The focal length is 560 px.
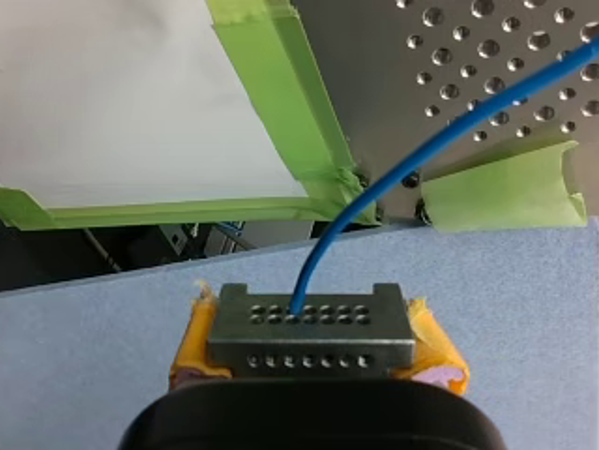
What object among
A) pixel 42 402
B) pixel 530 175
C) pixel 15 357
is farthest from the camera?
pixel 42 402

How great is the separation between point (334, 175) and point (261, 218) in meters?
0.082

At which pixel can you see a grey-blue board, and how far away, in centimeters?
(90, 375), 50.1 centimeters

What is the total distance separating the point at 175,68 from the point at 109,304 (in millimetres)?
209

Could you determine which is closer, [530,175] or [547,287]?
[530,175]

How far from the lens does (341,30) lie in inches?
10.16

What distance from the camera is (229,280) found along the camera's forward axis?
0.403 m

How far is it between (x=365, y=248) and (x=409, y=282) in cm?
4.3

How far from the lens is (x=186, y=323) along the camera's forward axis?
0.439 m

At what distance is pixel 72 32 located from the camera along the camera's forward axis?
30.9cm

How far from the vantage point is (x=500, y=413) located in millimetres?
483

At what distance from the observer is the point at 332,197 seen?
1.173 feet

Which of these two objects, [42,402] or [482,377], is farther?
[42,402]

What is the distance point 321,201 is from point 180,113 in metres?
0.103

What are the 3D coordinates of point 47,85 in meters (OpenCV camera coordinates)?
(-0.156, -0.086, 0.354)

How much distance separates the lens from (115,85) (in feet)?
1.079

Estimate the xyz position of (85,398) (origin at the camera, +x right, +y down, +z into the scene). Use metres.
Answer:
(-0.203, 0.164, 0.531)

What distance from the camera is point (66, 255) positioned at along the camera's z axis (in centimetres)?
75.5
